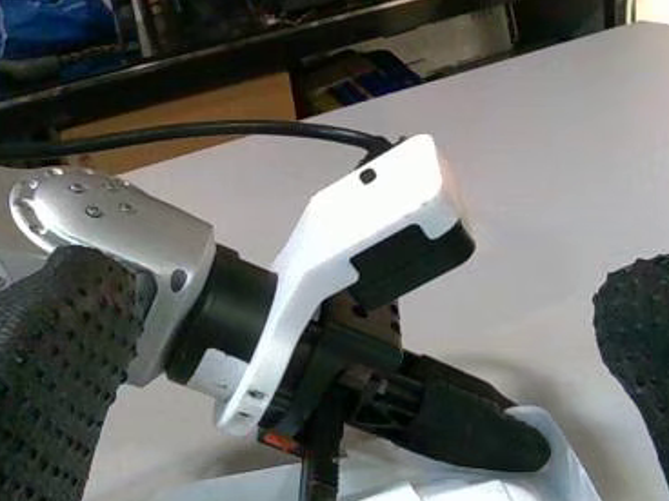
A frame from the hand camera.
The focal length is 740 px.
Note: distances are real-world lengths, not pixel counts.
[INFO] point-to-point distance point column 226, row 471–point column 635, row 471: 15.1 centimetres
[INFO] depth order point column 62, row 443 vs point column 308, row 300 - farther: Point column 308, row 300
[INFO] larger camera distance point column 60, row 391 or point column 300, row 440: Point column 300, row 440
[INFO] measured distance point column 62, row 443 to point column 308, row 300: 14.3 centimetres
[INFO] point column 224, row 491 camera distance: 25.7 centimetres
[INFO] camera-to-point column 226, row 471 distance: 28.9 centimetres
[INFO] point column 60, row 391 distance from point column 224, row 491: 19.2 centimetres
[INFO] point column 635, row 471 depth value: 25.3 centimetres
